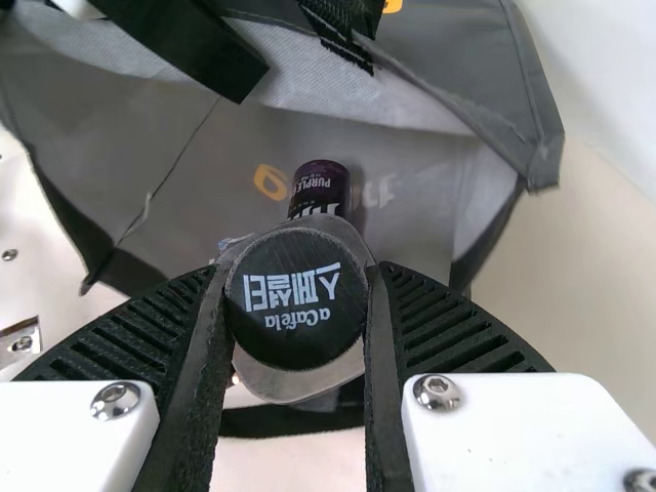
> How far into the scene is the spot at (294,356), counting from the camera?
104 mm
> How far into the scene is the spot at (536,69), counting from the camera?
170 mm
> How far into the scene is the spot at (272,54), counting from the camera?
179 mm
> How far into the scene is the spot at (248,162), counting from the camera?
368 mm
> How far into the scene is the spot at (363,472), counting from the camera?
288 mm
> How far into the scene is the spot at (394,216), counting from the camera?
375 mm
